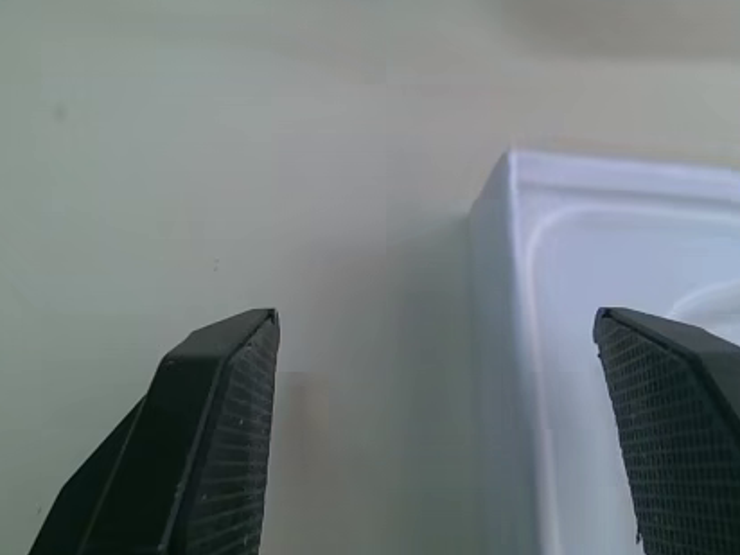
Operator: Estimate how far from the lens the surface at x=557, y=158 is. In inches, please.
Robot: About 4.9 in.
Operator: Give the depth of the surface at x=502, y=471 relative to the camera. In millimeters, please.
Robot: Looks like 109 mm.
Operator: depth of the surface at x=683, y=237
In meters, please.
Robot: It's about 0.129 m away.
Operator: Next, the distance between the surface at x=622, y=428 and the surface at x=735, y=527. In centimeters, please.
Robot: That's roughly 2.8 cm.
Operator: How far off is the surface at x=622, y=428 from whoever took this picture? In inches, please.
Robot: The depth is 3.6 in.
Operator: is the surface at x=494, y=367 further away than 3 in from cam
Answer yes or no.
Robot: Yes.
